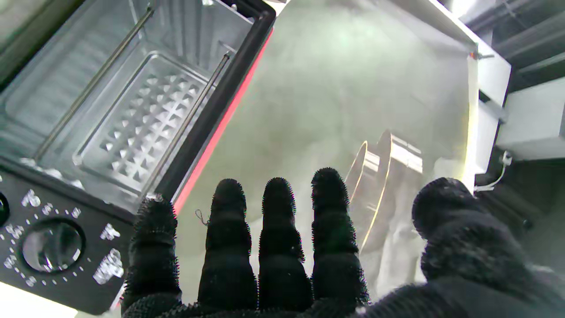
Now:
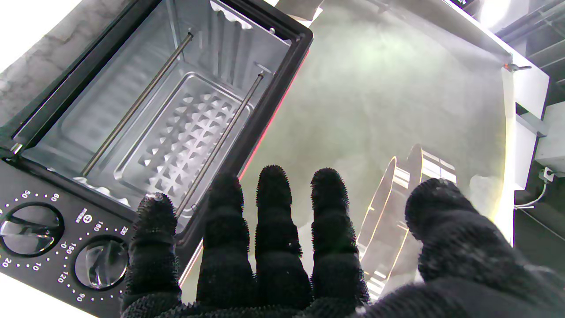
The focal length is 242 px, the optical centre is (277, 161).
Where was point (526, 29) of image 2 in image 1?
[493, 20]
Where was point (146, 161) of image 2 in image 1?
[108, 146]
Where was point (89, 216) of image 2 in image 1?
[37, 199]
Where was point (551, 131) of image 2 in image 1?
[511, 118]
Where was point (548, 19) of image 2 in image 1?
[512, 11]
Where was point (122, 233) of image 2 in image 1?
[74, 215]
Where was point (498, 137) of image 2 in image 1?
[461, 122]
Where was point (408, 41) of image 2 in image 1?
[381, 28]
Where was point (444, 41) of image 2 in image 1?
[415, 28]
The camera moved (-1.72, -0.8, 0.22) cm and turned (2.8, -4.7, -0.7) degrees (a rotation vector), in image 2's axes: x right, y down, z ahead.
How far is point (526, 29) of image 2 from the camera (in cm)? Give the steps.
In image 1: (493, 20)
Lens distortion: too large to triangulate
Depth ≈ 221.3 cm
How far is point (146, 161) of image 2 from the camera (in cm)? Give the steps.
In image 1: (108, 146)
Lens distortion: small
Corrected for the turn = (108, 146) rotated by (-2.8, 4.7, 0.7) degrees = (136, 156)
Disparity in x = 136 − 146 = -10 px
Pixels from centre = 136 − 277 = -141 px
Depth = (focal length × move right − pixels from centre × move ahead) ÷ disparity = (242 × (-1.72) − (-141) × 0.22) ÷ (-10) = (-416.24 − (-31.02)) ÷ (-10) = -385.22 ÷ (-10) = 38.5 cm
